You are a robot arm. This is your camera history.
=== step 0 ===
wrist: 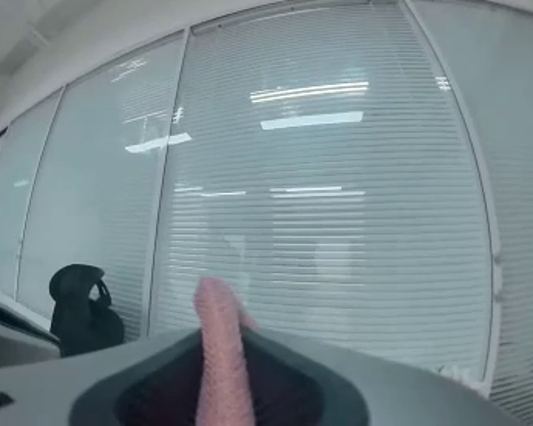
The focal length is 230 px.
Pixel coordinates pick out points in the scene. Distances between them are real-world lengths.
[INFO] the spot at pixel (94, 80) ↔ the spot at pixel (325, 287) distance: 1747 mm
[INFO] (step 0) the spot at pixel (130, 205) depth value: 828 mm
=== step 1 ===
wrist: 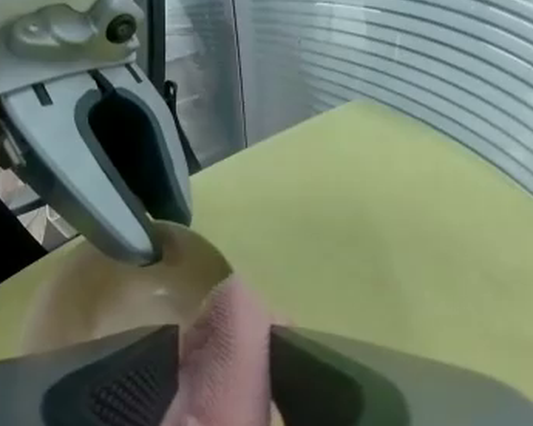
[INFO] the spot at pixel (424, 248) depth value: 177 mm
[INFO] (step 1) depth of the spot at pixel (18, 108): 53 mm
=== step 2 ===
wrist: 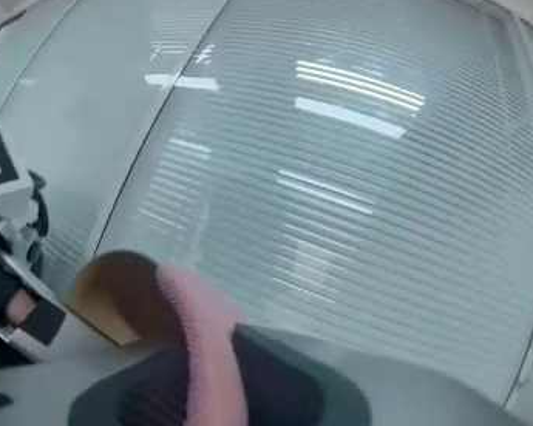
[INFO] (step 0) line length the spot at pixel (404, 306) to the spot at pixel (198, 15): 1585 mm
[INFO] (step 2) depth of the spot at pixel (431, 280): 434 mm
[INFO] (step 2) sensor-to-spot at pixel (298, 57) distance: 553 mm
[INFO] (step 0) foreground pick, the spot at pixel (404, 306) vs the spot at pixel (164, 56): The spot at pixel (404, 306)
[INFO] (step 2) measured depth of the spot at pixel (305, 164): 497 mm
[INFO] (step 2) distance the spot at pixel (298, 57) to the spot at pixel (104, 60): 678 mm
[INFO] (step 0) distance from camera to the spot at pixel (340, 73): 790 mm
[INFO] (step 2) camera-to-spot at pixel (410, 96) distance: 514 mm
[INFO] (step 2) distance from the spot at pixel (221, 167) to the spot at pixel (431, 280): 505 mm
